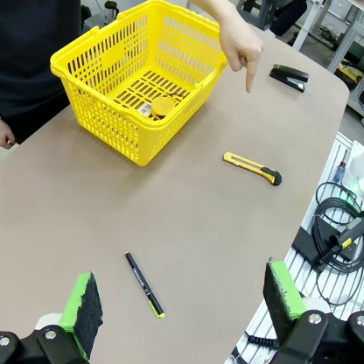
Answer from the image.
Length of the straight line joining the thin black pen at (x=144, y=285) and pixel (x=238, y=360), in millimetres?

299 millimetres

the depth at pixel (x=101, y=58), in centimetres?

63.3 centimetres

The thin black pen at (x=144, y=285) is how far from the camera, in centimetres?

53.8 centimetres

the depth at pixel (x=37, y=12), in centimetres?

57.5 centimetres

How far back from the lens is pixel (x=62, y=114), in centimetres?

68.6 centimetres

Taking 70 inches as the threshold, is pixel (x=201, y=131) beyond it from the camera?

No

